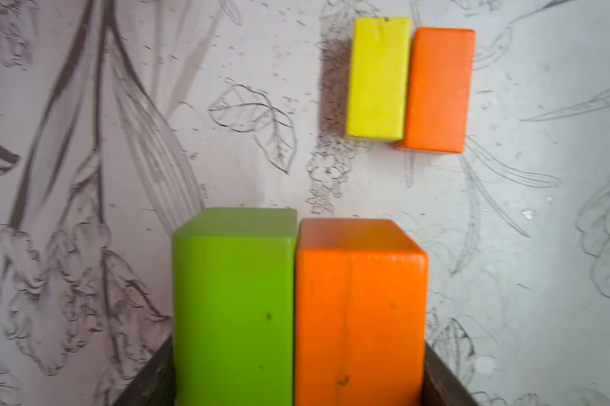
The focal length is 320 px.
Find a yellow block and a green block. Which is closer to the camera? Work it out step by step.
Yellow block: at (382, 43), depth: about 16.7 cm
Green block: at (234, 246), depth: about 7.2 cm
Comparison: 7.2 < 16.7
Closer to the camera: green block
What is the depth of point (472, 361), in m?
0.191
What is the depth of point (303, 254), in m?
0.070
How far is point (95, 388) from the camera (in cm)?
22.6
